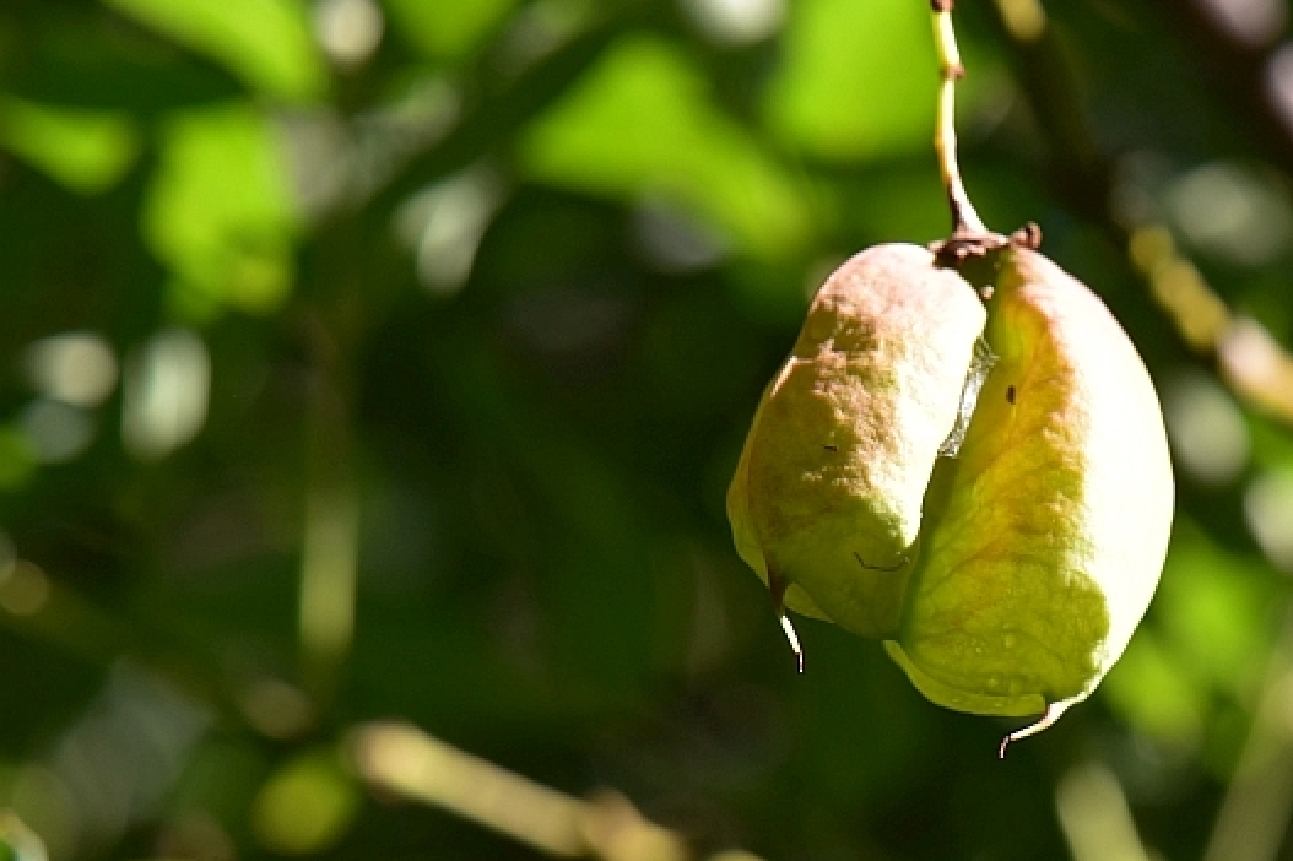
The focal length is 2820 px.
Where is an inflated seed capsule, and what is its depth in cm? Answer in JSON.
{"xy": [1043, 508], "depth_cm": 21.2}
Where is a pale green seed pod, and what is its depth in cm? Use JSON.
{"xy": [965, 479], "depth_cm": 22.1}
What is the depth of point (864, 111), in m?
0.33
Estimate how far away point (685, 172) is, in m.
0.33
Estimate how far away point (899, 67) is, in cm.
32.2
